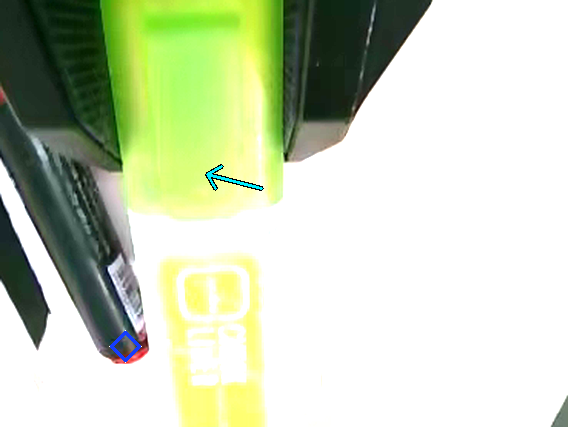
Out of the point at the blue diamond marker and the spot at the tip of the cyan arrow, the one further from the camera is the point at the blue diamond marker.
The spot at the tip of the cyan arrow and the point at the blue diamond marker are 10.7 cm apart.
